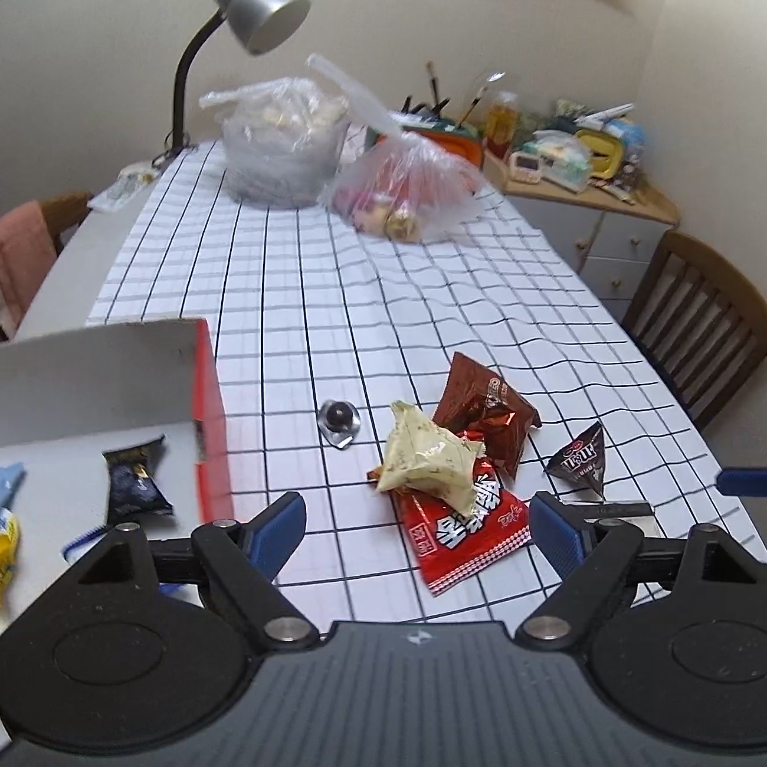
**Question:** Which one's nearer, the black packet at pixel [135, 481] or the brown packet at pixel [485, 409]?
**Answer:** The black packet is nearer.

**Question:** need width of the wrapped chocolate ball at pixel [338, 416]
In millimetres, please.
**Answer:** Around 41 millimetres, I'd say.

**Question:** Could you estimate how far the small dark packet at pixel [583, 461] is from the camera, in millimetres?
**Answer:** Close to 348 millimetres.

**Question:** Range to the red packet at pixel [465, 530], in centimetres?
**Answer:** Its depth is about 29.7 centimetres.

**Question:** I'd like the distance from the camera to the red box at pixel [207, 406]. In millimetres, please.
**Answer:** Around 245 millimetres.

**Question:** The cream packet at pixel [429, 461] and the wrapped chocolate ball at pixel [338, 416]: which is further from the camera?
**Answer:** The wrapped chocolate ball is more distant.

